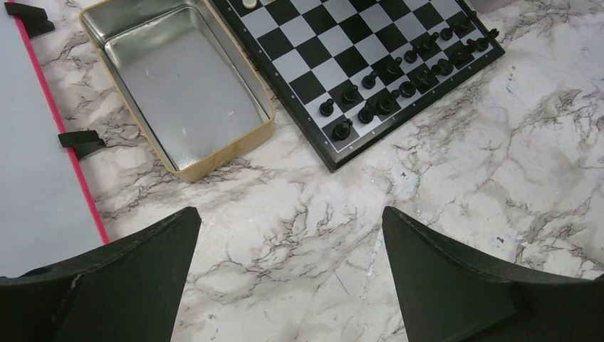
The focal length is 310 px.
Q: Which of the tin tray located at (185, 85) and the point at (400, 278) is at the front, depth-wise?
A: The point at (400, 278), by the look of it.
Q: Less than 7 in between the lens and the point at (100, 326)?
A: Yes
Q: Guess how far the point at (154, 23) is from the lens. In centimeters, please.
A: 35.2 cm.
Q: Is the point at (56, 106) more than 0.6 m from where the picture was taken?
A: No
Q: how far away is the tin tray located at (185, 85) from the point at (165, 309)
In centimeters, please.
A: approx 28.7 cm
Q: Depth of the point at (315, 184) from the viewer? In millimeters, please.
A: 343 mm.
